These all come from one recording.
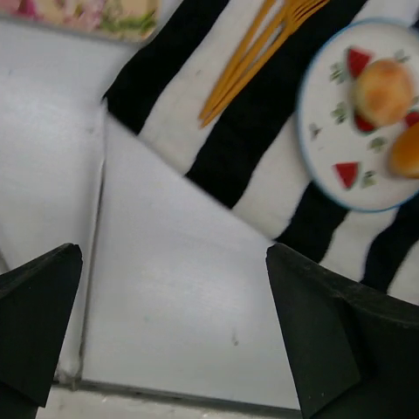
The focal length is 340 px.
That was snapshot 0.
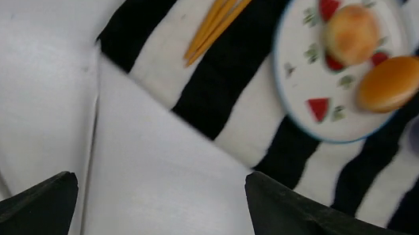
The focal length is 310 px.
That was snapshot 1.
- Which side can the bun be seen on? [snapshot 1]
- Right
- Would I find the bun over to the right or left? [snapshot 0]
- Right
